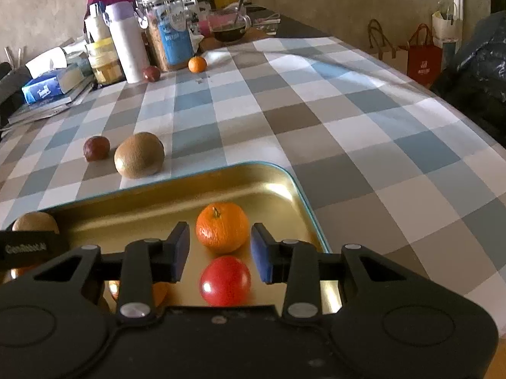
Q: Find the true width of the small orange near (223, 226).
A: My estimate is 1.6 in.
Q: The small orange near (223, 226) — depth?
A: 8.2 in, roughly.
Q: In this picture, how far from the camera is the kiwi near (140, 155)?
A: It's about 11.8 in away.
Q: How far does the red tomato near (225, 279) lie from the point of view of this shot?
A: About 5.9 in.
